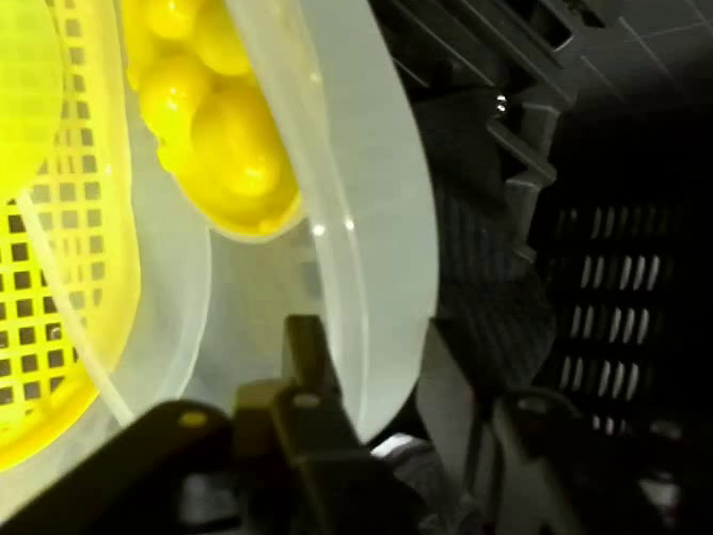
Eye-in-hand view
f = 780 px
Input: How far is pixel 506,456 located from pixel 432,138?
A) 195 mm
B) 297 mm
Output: B
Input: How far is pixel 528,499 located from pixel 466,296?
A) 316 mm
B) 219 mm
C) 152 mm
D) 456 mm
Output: A
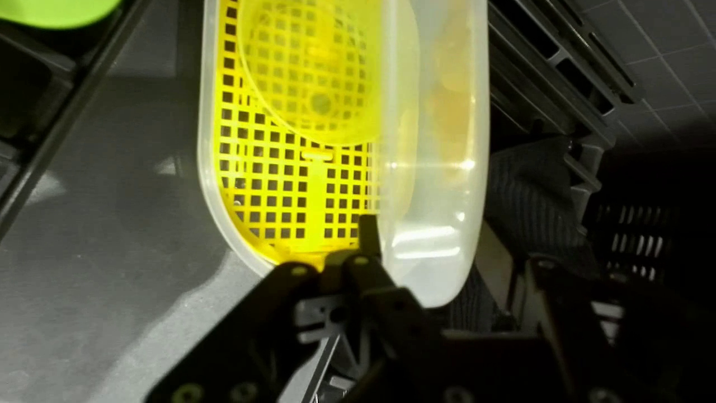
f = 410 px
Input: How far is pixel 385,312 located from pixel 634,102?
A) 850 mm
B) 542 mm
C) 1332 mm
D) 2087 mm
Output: B
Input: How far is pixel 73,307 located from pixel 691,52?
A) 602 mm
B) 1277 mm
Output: A
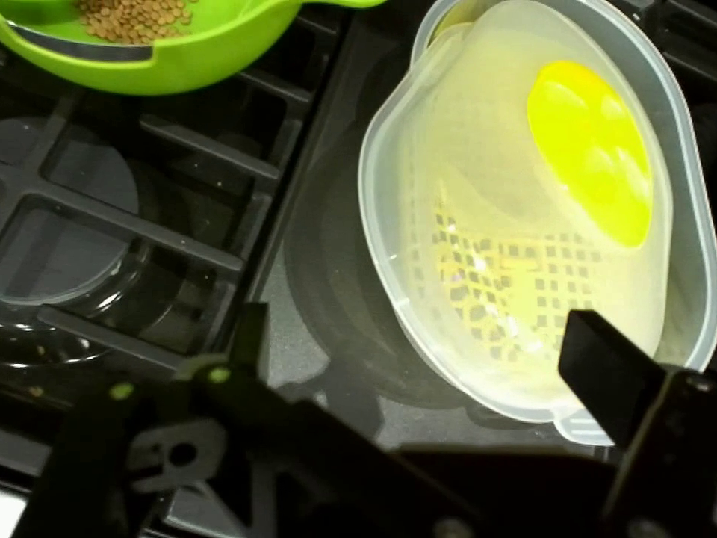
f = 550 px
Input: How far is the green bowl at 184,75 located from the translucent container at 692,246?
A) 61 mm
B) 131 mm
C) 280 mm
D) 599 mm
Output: C
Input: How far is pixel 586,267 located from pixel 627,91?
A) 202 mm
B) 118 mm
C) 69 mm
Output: B
